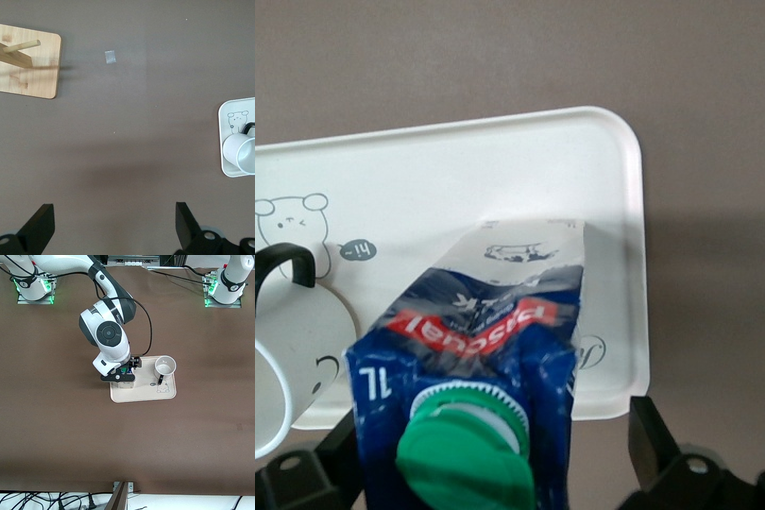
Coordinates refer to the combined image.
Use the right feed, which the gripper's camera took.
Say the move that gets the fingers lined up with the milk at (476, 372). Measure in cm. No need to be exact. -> 1 to the left and 4 up
